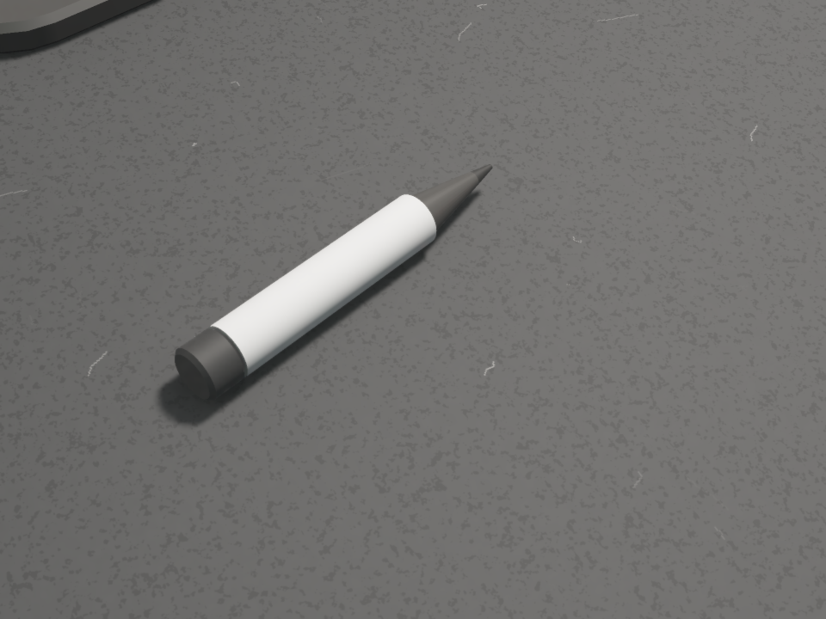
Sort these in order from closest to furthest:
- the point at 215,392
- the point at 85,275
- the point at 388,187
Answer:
1. the point at 215,392
2. the point at 85,275
3. the point at 388,187

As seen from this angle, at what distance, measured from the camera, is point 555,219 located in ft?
0.960

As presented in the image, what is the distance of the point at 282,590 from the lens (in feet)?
0.726

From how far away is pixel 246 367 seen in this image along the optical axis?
245 millimetres

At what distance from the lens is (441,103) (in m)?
0.318

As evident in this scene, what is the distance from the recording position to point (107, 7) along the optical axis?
32.4 cm

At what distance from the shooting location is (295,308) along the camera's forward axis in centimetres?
25.1

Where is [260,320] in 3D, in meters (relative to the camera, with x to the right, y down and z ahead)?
(-0.033, 0.002, 0.247)

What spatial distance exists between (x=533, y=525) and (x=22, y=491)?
0.341 ft

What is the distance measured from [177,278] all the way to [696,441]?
125 mm

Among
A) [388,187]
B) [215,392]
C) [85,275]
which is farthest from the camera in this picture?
[388,187]

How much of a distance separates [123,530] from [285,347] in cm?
5.3

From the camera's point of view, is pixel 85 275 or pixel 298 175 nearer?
pixel 85 275

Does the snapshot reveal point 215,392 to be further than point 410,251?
No

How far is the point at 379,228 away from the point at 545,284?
4.4cm

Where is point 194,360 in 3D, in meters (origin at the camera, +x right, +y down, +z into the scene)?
(-0.046, 0.011, 0.239)

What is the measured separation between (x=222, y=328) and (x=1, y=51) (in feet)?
0.410

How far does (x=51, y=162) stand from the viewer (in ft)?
0.954

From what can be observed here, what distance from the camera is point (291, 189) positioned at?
0.957 feet

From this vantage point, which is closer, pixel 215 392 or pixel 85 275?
pixel 215 392

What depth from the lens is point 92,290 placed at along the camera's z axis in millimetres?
265

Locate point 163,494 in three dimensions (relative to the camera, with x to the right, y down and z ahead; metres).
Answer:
(-0.051, 0.038, 0.233)

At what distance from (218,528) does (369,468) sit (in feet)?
0.111
